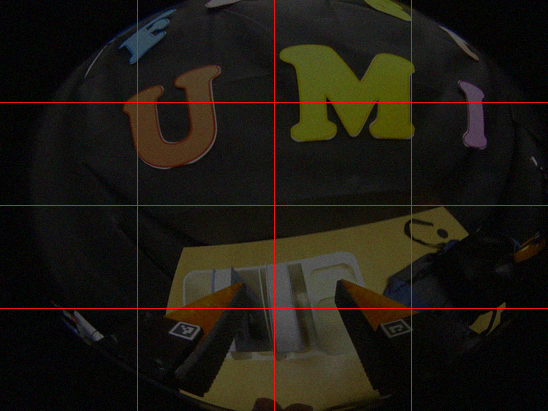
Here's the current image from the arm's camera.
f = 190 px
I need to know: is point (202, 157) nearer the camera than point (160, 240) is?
yes

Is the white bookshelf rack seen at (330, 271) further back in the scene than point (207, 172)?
no

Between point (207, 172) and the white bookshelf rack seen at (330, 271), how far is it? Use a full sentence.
The vector from the white bookshelf rack seen at (330, 271) to point (207, 172) has a length of 16 inches.

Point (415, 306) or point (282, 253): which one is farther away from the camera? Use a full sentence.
Comparing point (282, 253) and point (415, 306), the more distant object is point (282, 253).

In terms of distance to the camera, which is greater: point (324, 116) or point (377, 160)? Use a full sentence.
Of the two, point (324, 116) and point (377, 160), the farther is point (377, 160).

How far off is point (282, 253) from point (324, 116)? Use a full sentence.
Going straight from point (324, 116) to point (282, 253) covers 19 inches.

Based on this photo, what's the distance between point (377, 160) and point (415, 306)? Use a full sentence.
The segment joining point (377, 160) and point (415, 306) has a length of 19 inches.

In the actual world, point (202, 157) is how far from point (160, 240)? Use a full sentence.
The estimated distance from point (160, 240) to point (202, 157) is 19 inches.

